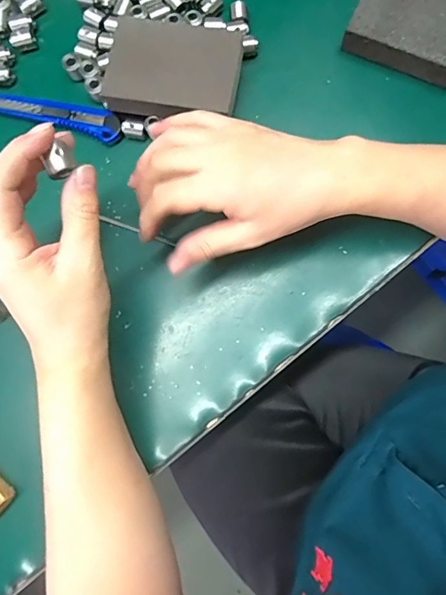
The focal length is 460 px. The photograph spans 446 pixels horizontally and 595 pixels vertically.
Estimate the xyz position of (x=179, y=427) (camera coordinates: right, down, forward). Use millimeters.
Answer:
(-30, 91, 343)

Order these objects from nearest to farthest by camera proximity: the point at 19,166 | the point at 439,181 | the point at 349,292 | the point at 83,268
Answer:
the point at 19,166, the point at 83,268, the point at 439,181, the point at 349,292

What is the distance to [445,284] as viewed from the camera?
0.989 metres

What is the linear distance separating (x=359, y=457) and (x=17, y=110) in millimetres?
367

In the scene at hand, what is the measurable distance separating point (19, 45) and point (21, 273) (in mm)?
249

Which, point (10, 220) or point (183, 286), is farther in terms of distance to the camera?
point (183, 286)

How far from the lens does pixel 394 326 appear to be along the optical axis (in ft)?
3.482

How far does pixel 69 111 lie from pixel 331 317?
0.880ft

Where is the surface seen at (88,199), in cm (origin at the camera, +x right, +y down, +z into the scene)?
(-7.4, -5.5, 25.4)

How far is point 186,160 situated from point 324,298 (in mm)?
148

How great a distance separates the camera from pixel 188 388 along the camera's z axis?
347mm

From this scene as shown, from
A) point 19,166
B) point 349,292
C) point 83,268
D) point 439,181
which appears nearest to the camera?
point 19,166

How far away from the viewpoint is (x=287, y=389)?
45.0cm

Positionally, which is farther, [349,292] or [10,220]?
[349,292]

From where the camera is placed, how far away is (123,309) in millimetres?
358

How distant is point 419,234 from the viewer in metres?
0.337

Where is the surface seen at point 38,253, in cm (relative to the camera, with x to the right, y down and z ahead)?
(-9.6, -2.4, 24.7)

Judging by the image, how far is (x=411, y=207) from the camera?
29.4 centimetres

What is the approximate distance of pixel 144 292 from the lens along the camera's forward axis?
35.8 cm

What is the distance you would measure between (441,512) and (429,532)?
1.2 cm

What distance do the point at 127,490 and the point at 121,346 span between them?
0.323 ft

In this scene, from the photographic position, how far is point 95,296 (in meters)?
0.265
